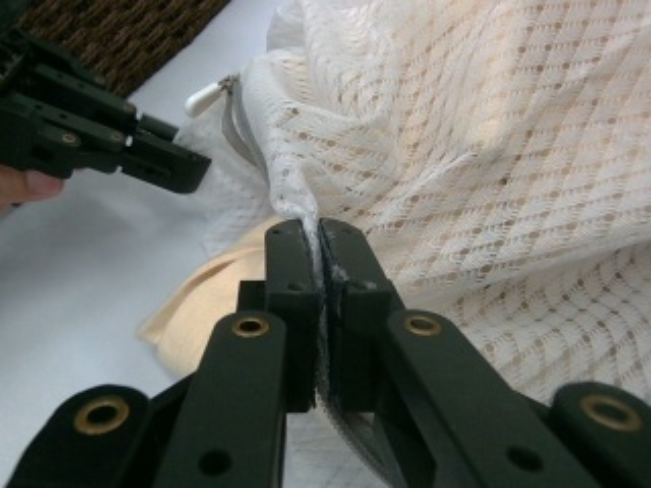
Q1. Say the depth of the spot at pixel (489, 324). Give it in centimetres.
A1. 16.7 cm.

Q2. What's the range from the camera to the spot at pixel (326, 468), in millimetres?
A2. 175 mm.

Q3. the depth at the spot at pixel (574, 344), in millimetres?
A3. 161 mm.

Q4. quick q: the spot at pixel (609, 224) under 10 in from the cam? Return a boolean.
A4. True

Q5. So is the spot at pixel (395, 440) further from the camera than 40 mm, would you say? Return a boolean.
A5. True

